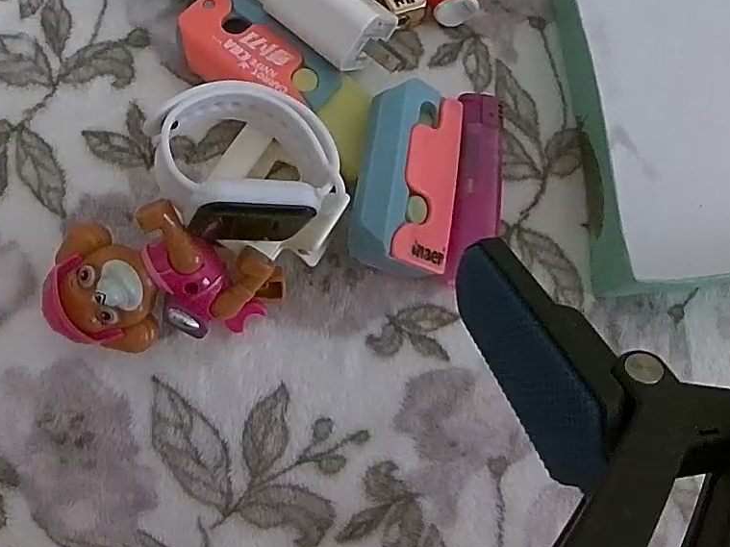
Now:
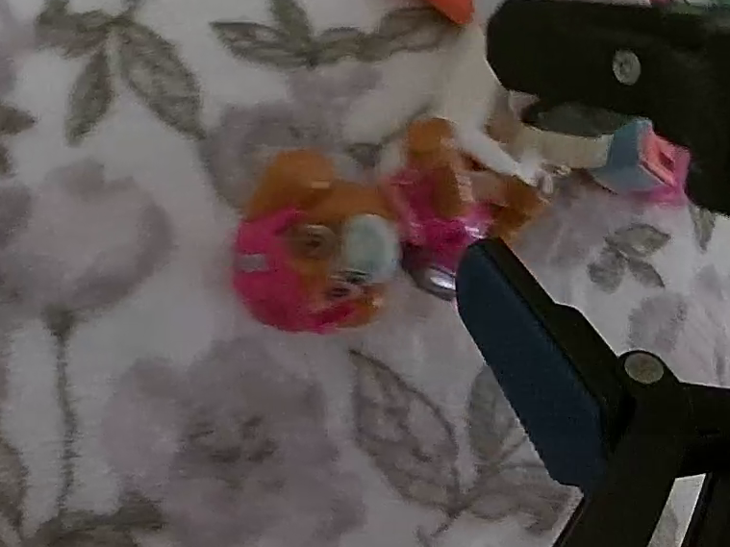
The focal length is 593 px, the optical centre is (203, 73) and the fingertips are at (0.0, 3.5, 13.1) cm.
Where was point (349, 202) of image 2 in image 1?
[111, 254]
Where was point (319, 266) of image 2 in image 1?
[87, 297]
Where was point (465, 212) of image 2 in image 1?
[197, 268]
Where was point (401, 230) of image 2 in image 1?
[149, 277]
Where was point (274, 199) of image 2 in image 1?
[70, 251]
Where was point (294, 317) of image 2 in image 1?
[82, 337]
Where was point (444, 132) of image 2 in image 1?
[168, 210]
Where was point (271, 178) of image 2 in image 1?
[70, 238]
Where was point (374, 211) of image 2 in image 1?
[124, 259]
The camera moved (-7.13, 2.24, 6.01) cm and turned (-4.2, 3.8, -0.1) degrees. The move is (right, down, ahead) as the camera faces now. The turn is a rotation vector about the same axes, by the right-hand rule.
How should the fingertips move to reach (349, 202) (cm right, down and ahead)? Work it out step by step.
Same point in image 1: (111, 254)
Lens distortion: small
Without the rotation = (111, 254) rotated by (4.2, -3.8, 0.1) degrees = (72, 209)
Parallax in x = 72 − 349 = -277 px
Pixels from centre = 72 − 203 = -131 px
Depth = (focal length × move right − pixels from centre × move ahead) / parallax = (593 × (-7.13) − (-131) × 6.01) / (-277) = (-4228.09 − (-787.31)) / (-277) = -3440.78 / (-277) = 12.4 cm
Right of the camera ≈ 3.2 cm
Down from the camera ≈ 2.8 cm
From the fingertips = (right, down, depth) − fingertips = (3.2, 2.8, 12.4) − (0.0, 3.5, 13.1) = (3.2, -0.7, -0.7) cm
Is that point where the fingertips would close? maybe
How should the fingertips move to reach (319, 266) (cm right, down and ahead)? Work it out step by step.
Same point in image 1: (87, 297)
Lens distortion: large, but it mostly cancels out here
Without the rotation = (87, 297) rotated by (4.2, -3.8, 0.1) degrees = (49, 251)
Parallax in x = 49 − 319 = -270 px
Pixels from centre = 49 − 203 = -154 px
Depth = (focal length × move right − pixels from centre × move ahead) / parallax = (593 × (-7.13) − (-154) × 6.01) / (-270) = (-4228.09 − (-925.54)) / (-270) = -3302.55 / (-270) = 12.2 cm
Right of the camera ≈ 2.5 cm
Down from the camera ≈ 4.2 cm
From the fingertips = (right, down, depth) − fingertips = (2.5, 4.2, 12.2) − (0.0, 3.5, 13.1) = (2.5, 0.7, -0.9) cm
Is that point where the fingertips would close? maybe
